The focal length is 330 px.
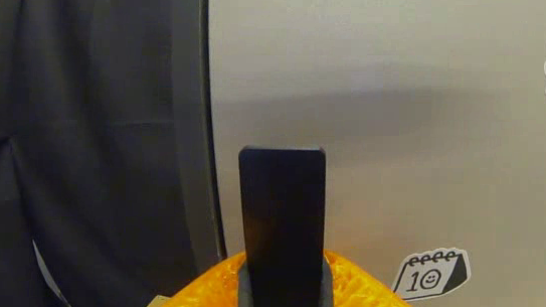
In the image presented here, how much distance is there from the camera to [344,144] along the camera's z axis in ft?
0.430

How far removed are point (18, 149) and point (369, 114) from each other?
2.978 feet

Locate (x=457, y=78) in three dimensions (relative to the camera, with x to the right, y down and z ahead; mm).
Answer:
(78, -34, 116)

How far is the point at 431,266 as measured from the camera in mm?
144

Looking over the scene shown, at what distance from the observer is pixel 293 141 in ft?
0.440

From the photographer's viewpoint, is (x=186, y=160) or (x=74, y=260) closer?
(x=186, y=160)

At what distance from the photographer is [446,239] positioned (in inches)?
5.43

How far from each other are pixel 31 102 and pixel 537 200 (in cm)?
92.5

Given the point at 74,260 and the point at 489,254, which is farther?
the point at 74,260

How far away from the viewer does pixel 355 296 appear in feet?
0.326

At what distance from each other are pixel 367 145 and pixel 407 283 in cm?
9.2

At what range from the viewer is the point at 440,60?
11.5cm

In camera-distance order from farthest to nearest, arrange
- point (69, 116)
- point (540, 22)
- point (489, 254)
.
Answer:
point (69, 116), point (489, 254), point (540, 22)

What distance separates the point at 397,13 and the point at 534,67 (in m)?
0.075

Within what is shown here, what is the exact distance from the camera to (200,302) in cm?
9.8

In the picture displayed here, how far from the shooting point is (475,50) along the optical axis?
4.36 inches

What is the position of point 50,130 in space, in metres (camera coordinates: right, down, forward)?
(-0.555, -0.047, 0.660)

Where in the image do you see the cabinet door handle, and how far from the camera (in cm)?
[282, 243], 11.0 cm
